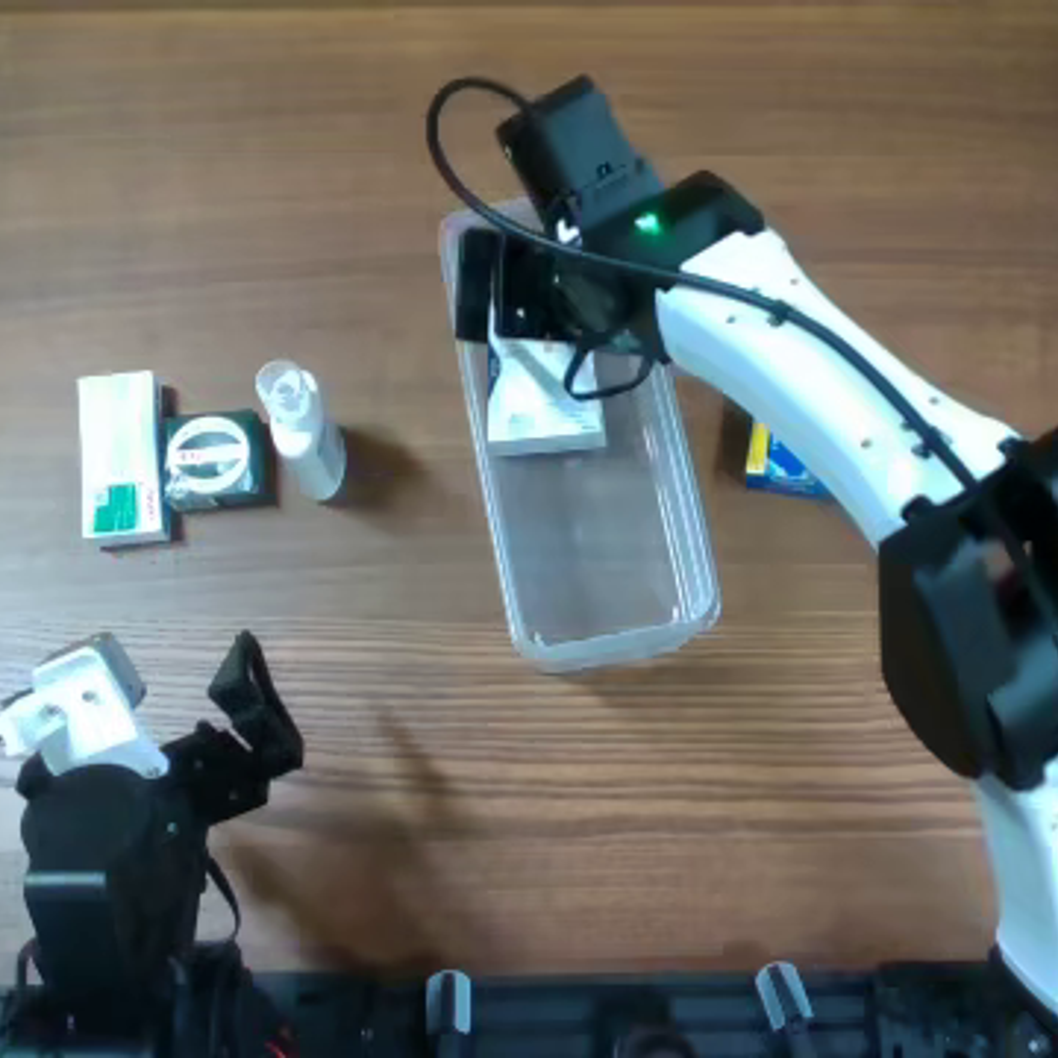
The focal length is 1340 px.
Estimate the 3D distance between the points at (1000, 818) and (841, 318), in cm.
23.3
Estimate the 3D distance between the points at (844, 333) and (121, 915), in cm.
40.3
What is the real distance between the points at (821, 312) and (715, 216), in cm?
8.1
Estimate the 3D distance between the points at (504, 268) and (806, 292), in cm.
25.2
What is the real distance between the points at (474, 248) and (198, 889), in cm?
39.3
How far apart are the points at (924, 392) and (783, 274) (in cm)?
9.3
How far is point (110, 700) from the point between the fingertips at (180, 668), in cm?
4.7
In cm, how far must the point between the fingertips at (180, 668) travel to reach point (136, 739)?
8.3
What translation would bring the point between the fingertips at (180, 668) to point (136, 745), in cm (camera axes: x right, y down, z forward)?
0.0, 3.3, -7.9
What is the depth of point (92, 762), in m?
0.615
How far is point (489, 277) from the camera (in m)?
0.806
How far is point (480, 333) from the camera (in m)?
0.813
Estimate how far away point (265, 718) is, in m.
0.720
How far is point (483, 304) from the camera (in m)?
0.806
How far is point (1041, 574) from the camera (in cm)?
54.7
